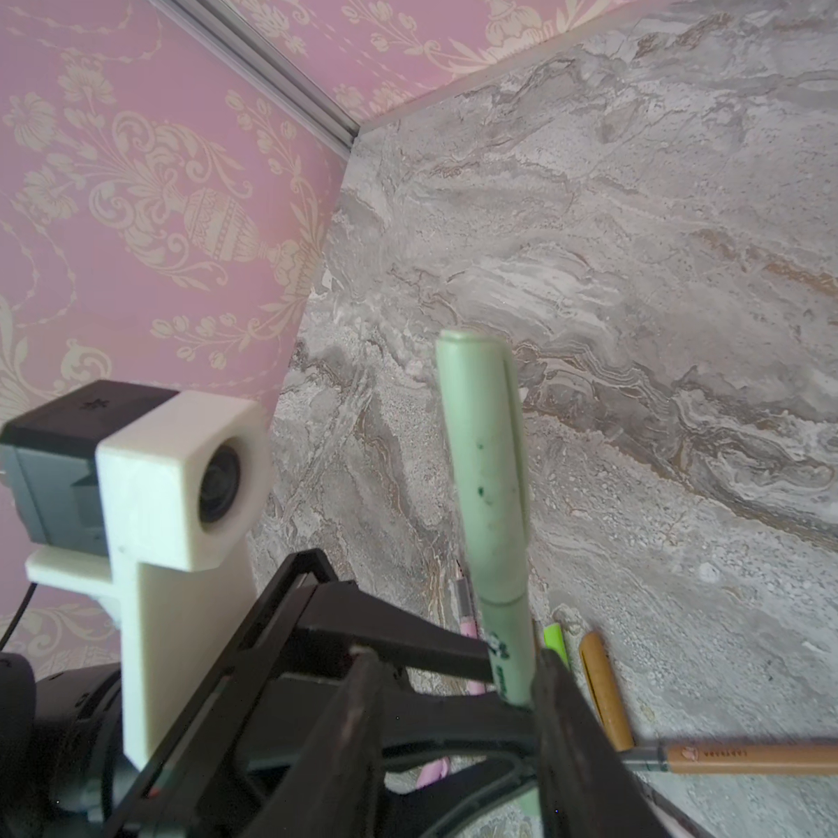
### Do the fingers need to come up or go down in the wrist cam's view to aim at the tan pen at <676, 758>?
Down.

### Compute the distance along the gripper's forward axis from the finger tips to the tan pen at <676, 758>. Give it in inches. Round it.
About 3 inches.

### How far is the tan pen at <676, 758> displaced sideways from the gripper fingers in inches? Round it.
5 inches to the right.

